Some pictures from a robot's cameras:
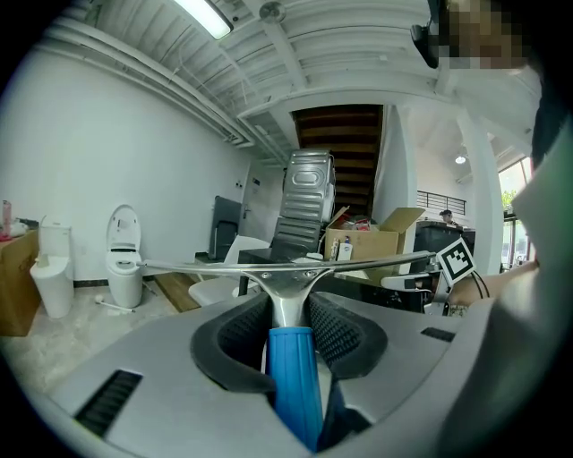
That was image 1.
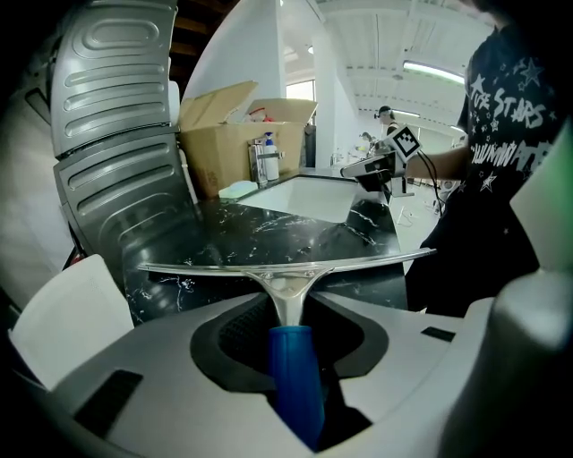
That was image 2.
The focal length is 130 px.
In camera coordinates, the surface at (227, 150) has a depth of 0.46 m.
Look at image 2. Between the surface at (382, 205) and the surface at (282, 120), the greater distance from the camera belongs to the surface at (282, 120).
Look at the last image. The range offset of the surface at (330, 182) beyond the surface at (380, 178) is 0.32 m.
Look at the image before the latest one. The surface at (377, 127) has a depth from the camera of 1.54 m.
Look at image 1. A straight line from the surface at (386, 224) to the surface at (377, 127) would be 1.57 m long.
